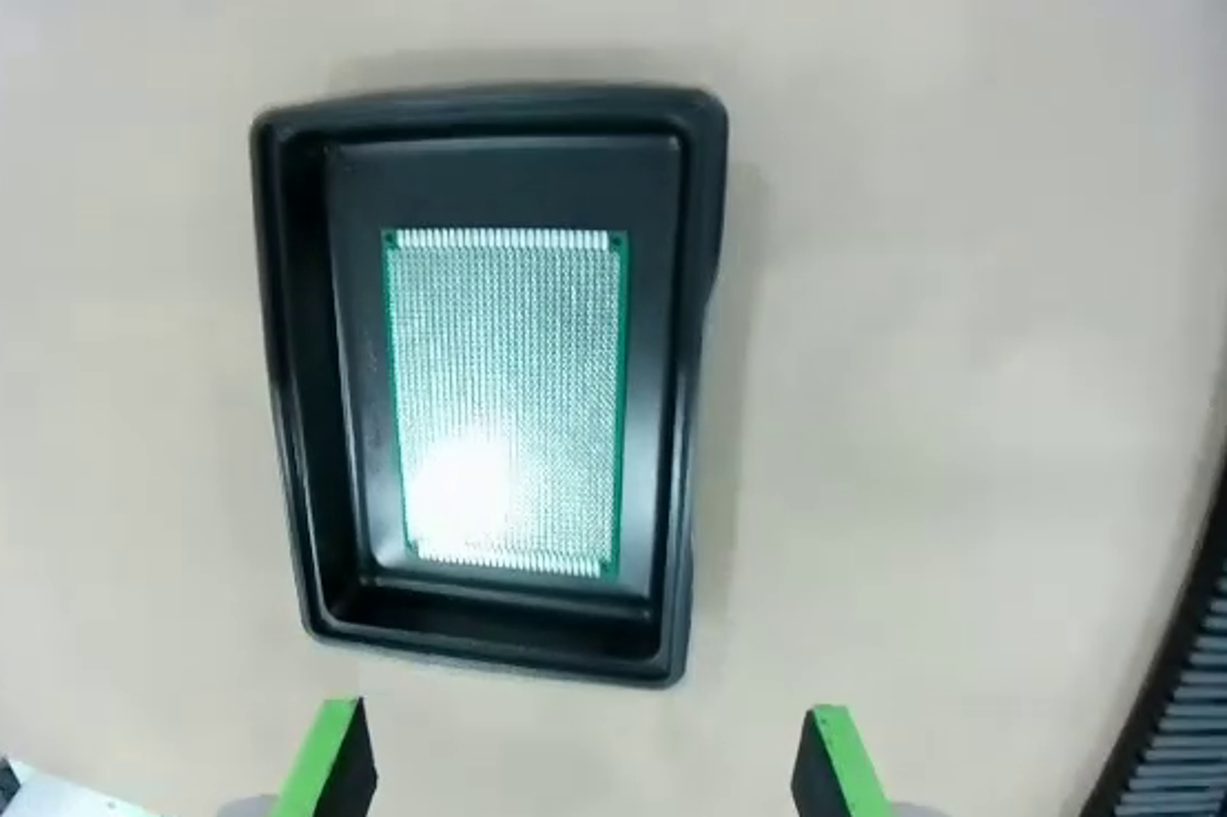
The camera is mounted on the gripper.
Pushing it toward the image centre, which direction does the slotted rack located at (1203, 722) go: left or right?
Left
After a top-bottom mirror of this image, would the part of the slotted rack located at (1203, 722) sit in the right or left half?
Right
